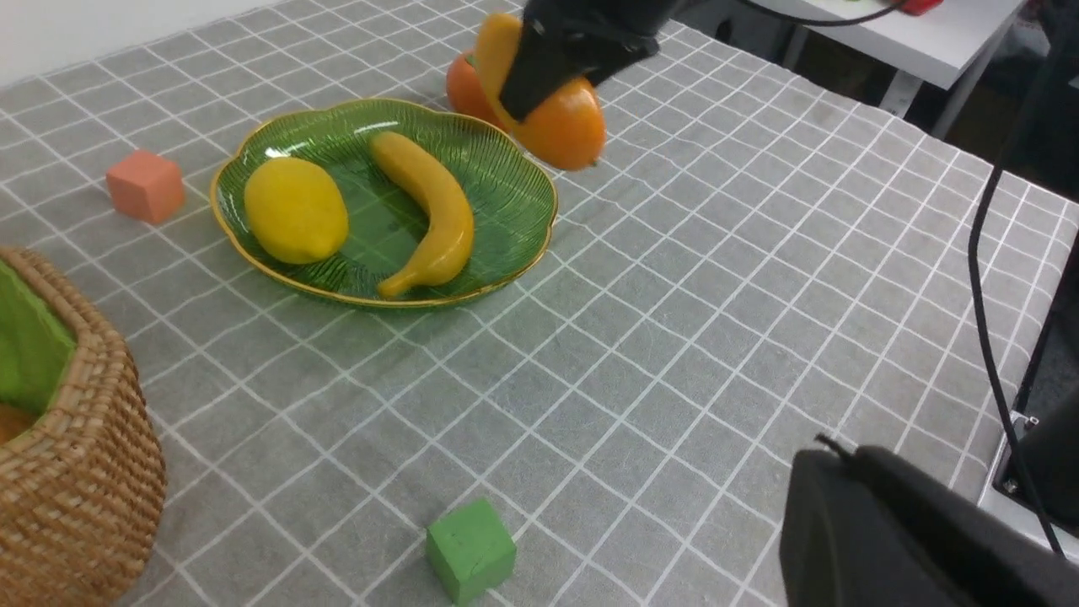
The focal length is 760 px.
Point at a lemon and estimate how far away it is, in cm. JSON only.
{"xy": [297, 213], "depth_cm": 50.9}
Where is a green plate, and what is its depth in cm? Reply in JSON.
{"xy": [320, 136], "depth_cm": 61.3}
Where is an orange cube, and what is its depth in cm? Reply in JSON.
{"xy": [144, 179], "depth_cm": 53.0}
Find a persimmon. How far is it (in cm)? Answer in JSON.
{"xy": [560, 133], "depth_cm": 48.5}
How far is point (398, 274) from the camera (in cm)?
51.9
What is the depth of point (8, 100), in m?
0.625
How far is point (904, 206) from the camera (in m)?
0.711
